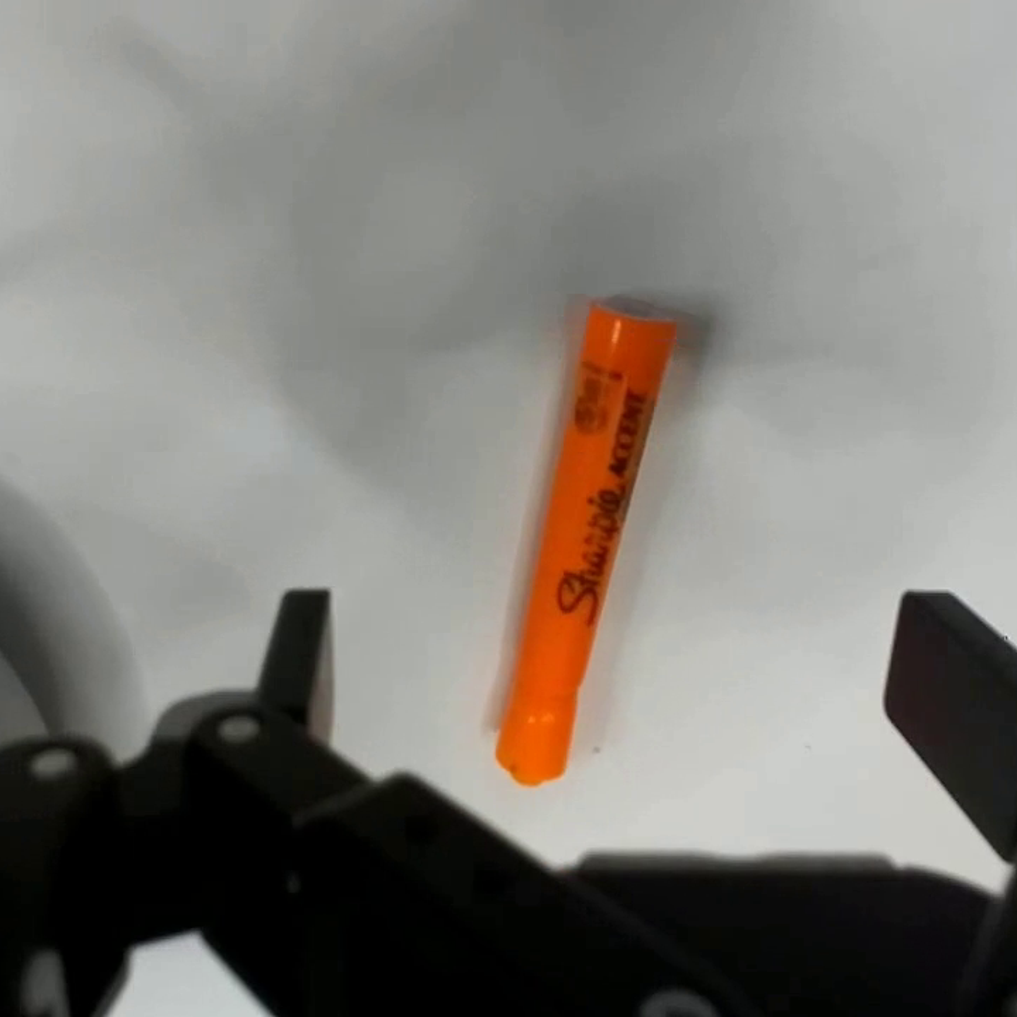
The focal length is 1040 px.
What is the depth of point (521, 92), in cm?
21.2
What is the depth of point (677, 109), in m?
0.212
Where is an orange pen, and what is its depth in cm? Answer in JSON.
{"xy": [627, 341], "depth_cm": 21.4}
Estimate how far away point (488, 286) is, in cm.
22.7
